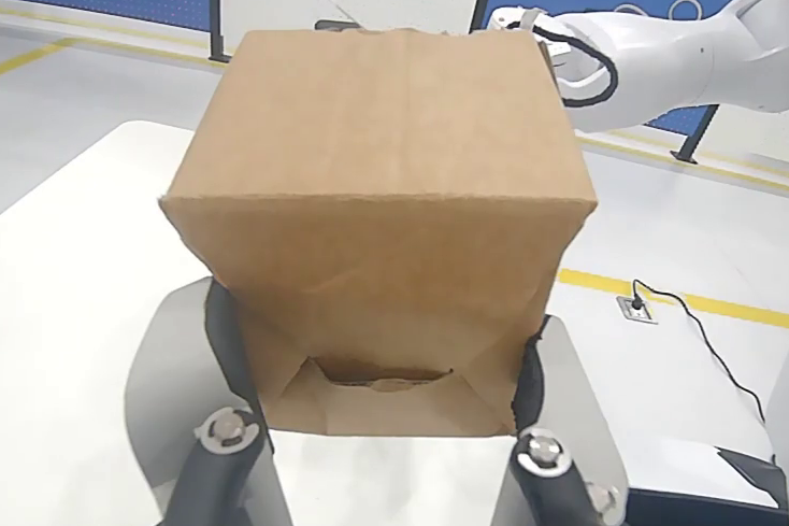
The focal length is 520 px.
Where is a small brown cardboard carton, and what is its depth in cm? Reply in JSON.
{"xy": [389, 197], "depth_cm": 8.6}
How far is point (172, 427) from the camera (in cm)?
9.2
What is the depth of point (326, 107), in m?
0.10
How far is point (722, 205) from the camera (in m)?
2.64
